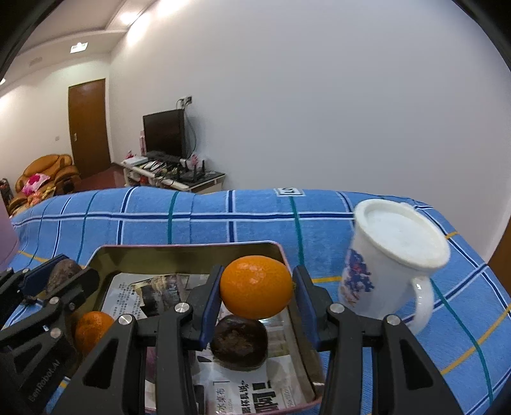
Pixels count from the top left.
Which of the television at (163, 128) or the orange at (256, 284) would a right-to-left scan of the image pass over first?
the orange
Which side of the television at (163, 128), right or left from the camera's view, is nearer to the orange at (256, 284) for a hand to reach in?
right
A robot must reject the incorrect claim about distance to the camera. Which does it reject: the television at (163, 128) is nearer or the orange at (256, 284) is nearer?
the television is nearer
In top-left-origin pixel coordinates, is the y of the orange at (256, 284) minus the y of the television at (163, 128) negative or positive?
positive
